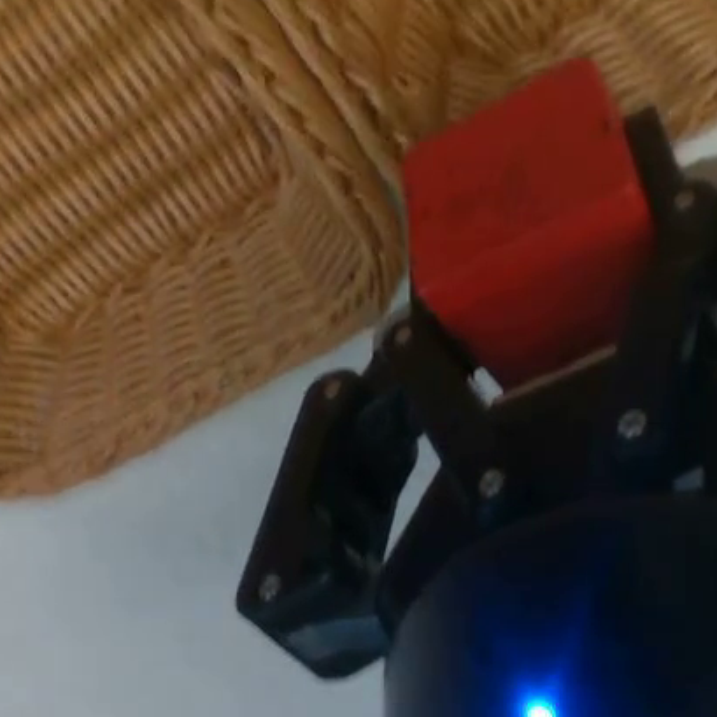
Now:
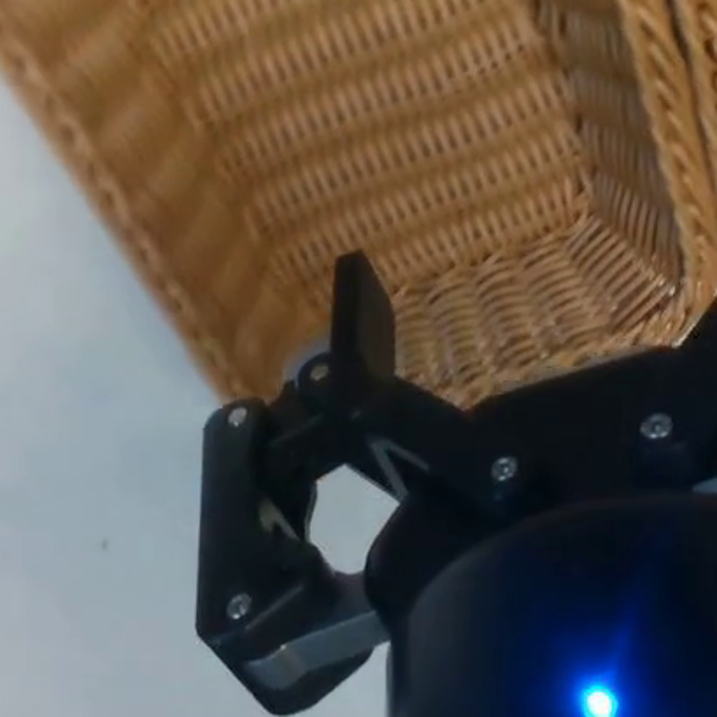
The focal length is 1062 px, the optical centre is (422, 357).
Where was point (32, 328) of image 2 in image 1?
out of view
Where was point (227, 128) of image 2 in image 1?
out of view
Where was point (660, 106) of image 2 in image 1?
[233, 46]
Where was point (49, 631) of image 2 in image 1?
out of view
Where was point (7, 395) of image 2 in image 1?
out of view
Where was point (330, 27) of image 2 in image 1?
out of view
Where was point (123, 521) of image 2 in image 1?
out of view
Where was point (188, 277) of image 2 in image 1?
out of view
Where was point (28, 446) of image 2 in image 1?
out of view
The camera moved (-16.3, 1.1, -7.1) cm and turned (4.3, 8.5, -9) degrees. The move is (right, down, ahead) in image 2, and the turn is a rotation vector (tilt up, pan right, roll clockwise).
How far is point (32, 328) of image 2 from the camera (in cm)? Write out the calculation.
In image 1: out of view, so can't triangulate
Depth by eye ≈ 45.7 cm
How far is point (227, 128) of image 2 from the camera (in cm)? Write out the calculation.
In image 1: out of view, so can't triangulate
Depth by eye ≈ 40.8 cm
